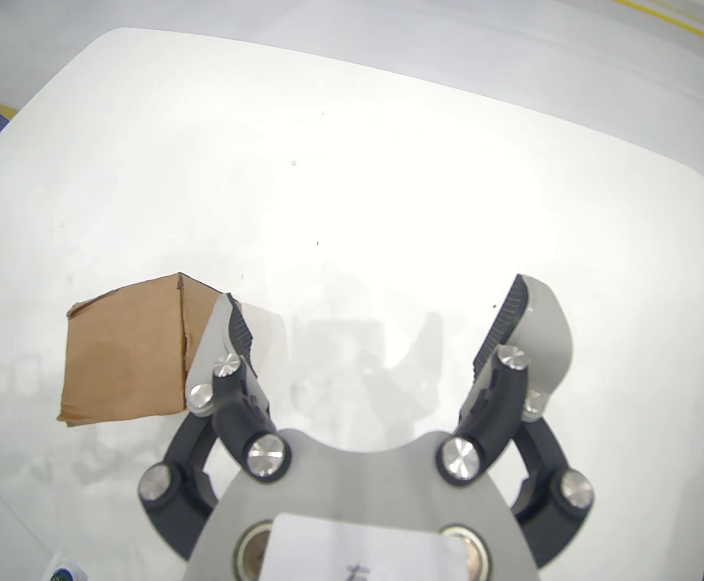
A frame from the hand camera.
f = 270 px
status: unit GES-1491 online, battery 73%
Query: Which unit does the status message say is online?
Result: The unit online is GES-1491.
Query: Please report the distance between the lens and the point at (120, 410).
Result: 134 millimeters
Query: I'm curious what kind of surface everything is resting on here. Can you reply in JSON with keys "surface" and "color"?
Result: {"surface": "table", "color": "white"}
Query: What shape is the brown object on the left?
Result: It is boxy, with flat sides and straight edges.
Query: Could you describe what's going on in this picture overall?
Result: A two-fingered gripper in grey and black reaches in from the bottom edge with its jaws open over a white tabletop. A brown cardboard box sits beside its left finger, and the rest of the table is almost empty. Beyond the table's far edge is a pale grey floor with a bit of yellow line.
